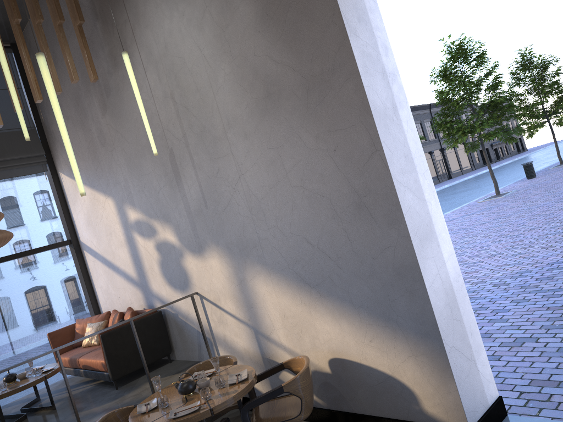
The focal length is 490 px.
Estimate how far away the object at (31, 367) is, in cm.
593.9
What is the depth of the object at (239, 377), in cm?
409.4
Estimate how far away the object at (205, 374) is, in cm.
451.8
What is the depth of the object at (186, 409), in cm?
371.3
